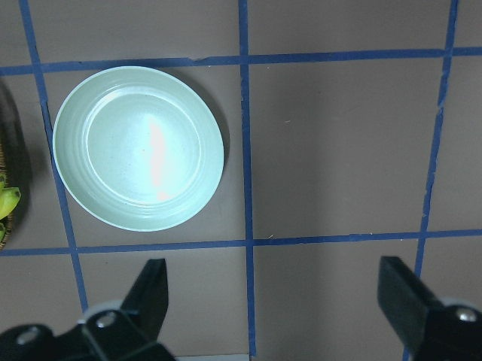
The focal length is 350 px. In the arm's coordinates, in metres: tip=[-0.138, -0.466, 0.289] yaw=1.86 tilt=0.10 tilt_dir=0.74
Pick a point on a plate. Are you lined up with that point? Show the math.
Plate: at (139, 150)
Going straight down, the gripper lands at: (251, 142)
Error right in the image: about -0.137 m
Error up in the image: about -0.005 m
Image right, in the arm's axes = (cos(yaw), sin(yaw)) = (cos(1.86), sin(1.86)) = (-0.285, 0.958)
Image up, in the arm's axes = (-sin(yaw), cos(yaw)) = (-0.958, -0.285)
Move = error right * image right + error up * image up = -0.137 * (-0.285, 0.958) + (-0.005) * (-0.958, -0.285) = (0.044, -0.130) m
Target = tip + move = (-0.138, -0.466) + (0.044, -0.130) = (-0.094, -0.596) m
Length of the move = sqrt(0.044^2 + (-0.130)^2) = 0.137 m
Lined up (within 0.02 m)? 0.137 >= 0.02, so no
